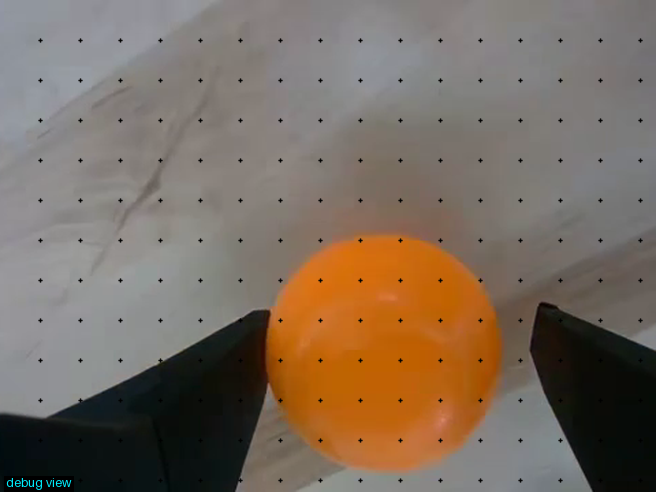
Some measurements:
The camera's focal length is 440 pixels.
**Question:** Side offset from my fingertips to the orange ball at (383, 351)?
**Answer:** 0.5 centimeters left.

